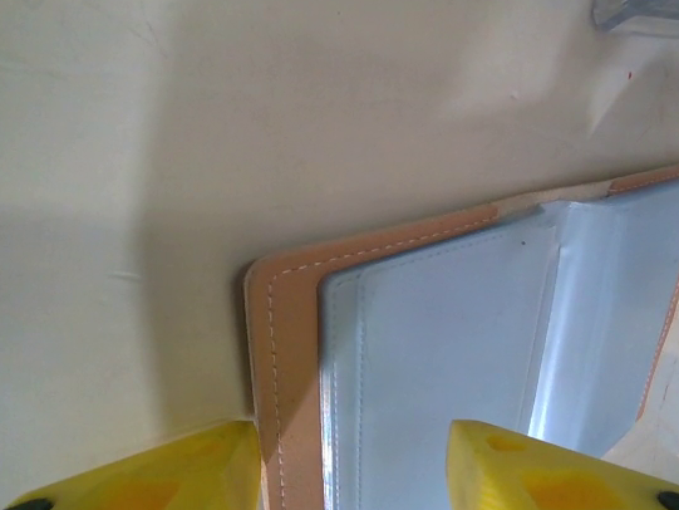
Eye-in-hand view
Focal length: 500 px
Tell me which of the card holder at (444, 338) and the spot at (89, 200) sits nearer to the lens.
The spot at (89, 200)
